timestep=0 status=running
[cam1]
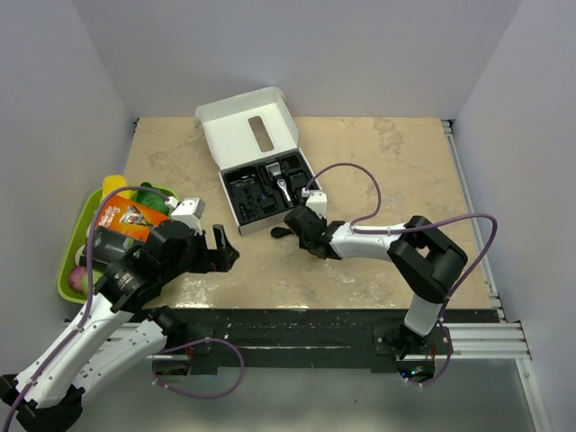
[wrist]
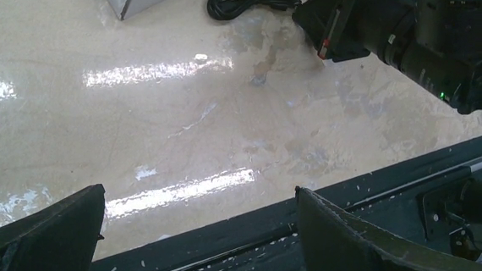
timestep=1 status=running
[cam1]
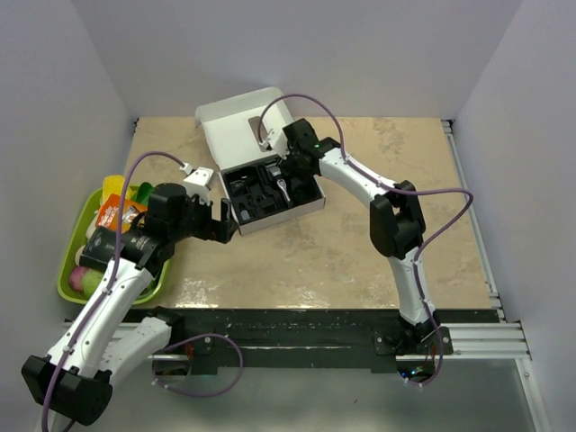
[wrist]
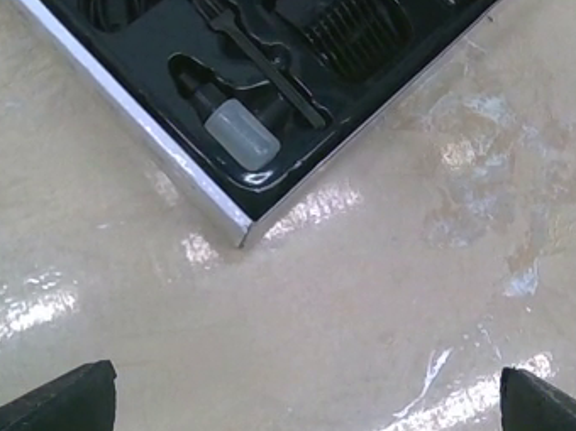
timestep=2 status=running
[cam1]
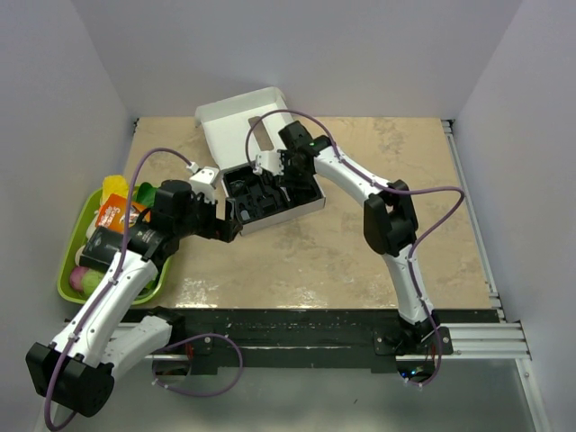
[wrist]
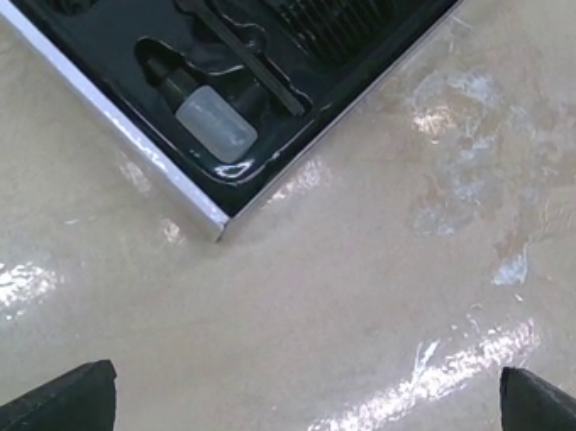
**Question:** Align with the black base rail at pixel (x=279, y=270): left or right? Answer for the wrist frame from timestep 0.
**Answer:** Right

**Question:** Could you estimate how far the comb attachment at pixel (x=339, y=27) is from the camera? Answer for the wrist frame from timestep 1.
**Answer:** 31.1 centimeters

